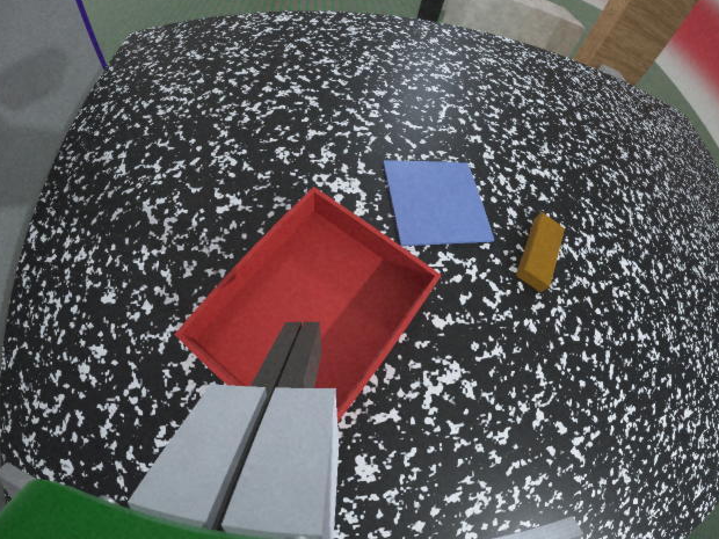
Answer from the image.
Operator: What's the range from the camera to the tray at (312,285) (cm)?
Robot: 24.6
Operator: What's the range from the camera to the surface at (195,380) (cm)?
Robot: 21.0
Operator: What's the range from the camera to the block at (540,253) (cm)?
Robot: 27.0
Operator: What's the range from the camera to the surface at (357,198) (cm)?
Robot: 28.5
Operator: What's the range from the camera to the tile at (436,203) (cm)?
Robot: 29.0
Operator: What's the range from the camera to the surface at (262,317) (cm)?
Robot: 23.2
